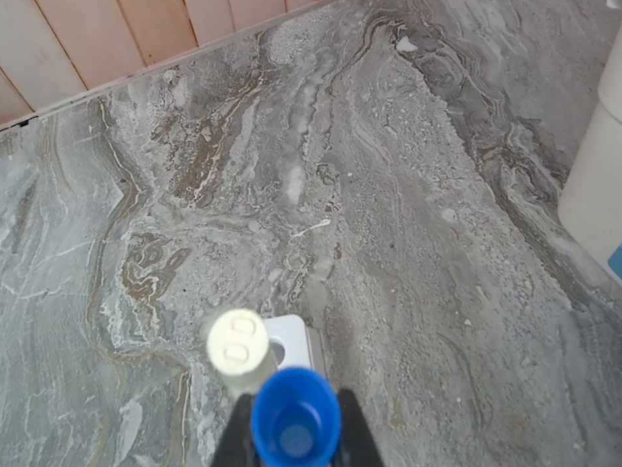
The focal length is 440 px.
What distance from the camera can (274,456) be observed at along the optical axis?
0.08 meters

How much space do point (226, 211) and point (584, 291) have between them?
0.24 meters

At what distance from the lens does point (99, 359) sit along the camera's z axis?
0.937 ft

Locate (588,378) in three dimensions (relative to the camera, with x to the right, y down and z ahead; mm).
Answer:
(148, 70, 258)

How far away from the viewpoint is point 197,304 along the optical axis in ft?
0.97

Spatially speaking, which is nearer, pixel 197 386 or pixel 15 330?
pixel 197 386

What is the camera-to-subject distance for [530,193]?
0.32 metres

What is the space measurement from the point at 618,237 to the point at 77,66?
1.661ft

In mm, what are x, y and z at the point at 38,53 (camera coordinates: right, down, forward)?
(-288, -178, 431)

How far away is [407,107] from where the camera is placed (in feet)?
1.20

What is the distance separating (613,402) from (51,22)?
533mm

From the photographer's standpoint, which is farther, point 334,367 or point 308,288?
point 308,288

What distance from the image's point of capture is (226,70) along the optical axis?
0.41 m

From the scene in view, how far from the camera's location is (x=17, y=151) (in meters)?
0.38

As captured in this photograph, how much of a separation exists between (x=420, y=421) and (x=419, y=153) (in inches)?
6.90

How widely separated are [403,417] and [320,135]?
20.1 cm

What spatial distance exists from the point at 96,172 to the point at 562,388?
355mm

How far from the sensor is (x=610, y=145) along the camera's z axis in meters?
0.22

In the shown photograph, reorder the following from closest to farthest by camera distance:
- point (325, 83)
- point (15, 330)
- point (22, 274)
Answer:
point (15, 330), point (22, 274), point (325, 83)

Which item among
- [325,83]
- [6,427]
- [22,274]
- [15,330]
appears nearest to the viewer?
[6,427]

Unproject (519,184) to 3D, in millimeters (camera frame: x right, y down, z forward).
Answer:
(148, -35, 319)

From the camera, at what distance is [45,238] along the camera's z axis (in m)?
0.33

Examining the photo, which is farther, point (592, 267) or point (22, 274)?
point (22, 274)
